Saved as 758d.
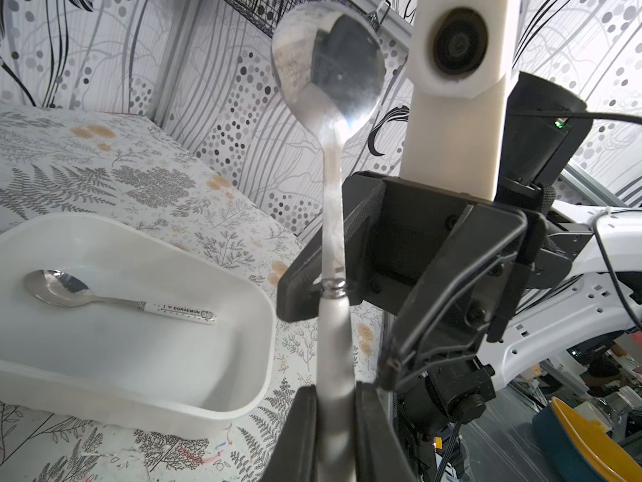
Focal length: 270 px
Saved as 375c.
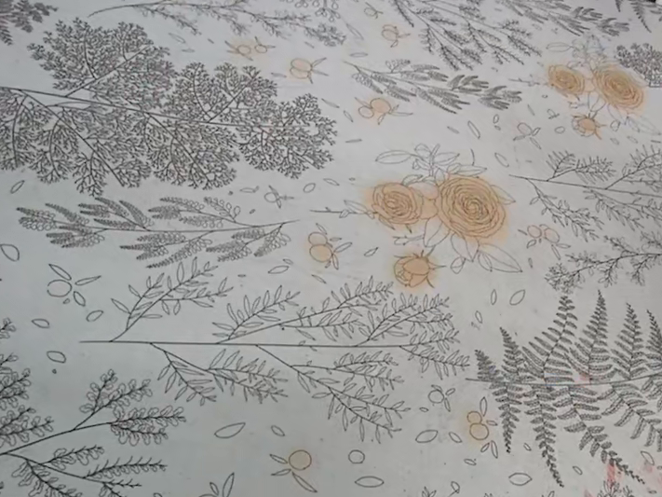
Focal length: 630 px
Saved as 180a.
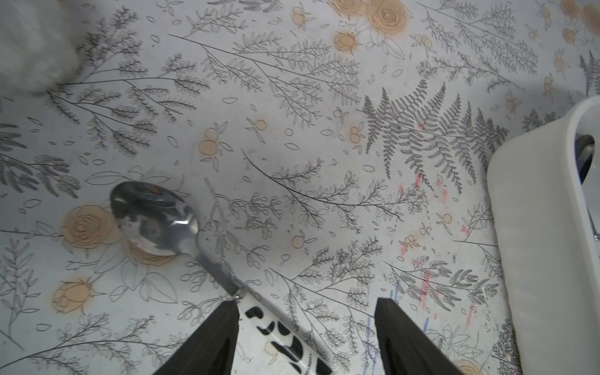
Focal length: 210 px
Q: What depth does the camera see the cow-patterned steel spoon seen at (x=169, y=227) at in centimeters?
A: I'd say 13.0 centimeters.
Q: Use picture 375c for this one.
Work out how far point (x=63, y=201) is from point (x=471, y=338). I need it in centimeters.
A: ~18.6 centimeters
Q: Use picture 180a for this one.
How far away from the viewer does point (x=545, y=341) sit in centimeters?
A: Depth: 15.8 centimeters.
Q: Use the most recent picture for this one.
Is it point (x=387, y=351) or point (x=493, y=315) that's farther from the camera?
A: It's point (x=493, y=315).
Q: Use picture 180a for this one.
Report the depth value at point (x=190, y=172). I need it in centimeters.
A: About 15.1 centimeters from the camera.
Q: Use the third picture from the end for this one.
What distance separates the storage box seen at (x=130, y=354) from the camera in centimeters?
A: It's roughly 27.5 centimeters from the lens.
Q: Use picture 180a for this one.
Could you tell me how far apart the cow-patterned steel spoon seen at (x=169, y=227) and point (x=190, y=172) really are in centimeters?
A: Around 3.9 centimeters, point to point.
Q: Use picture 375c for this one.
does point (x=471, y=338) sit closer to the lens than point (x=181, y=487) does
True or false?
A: False
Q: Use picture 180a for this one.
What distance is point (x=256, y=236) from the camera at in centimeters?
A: The camera is 15.4 centimeters from point (x=256, y=236).
